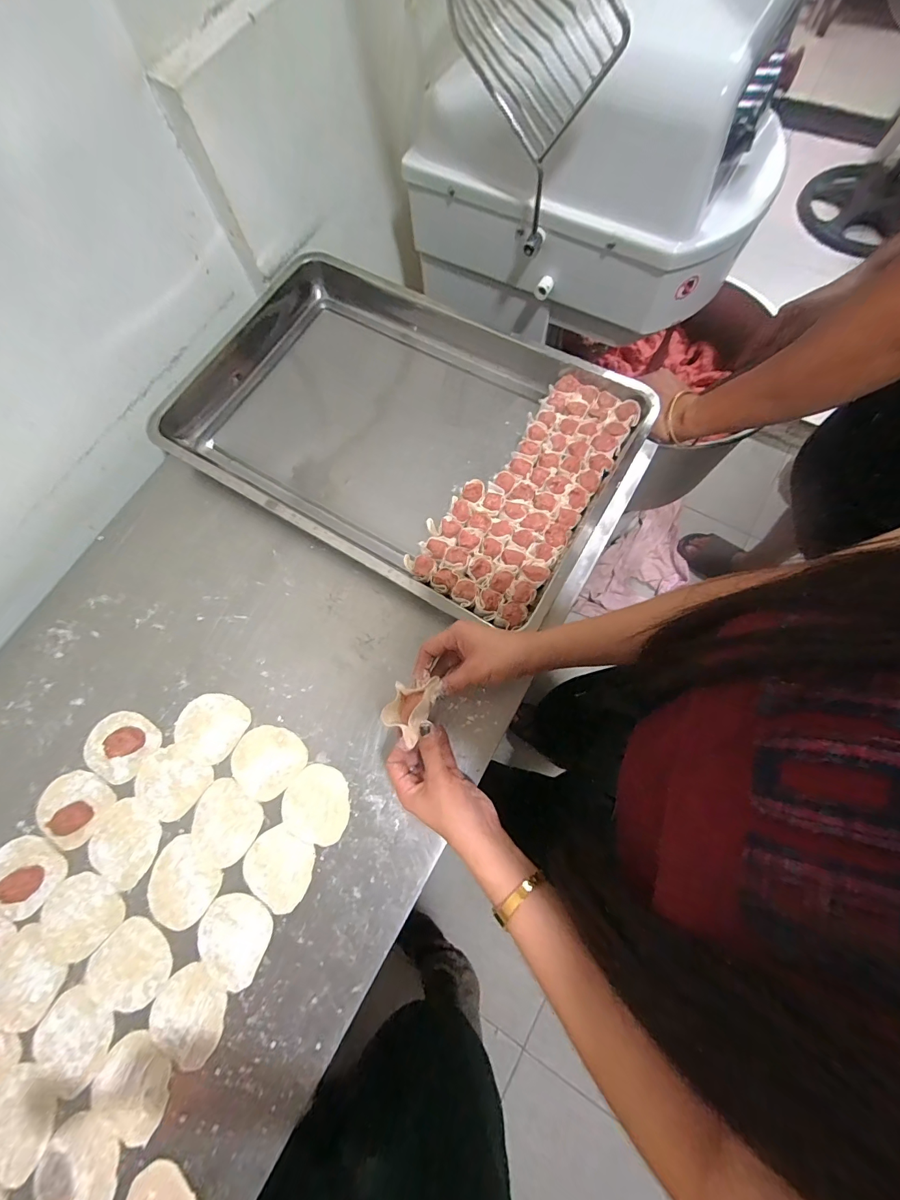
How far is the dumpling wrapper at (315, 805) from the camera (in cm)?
45.7
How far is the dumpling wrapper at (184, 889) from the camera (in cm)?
43.9
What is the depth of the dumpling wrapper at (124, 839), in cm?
45.4
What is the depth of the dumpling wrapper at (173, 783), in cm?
46.7
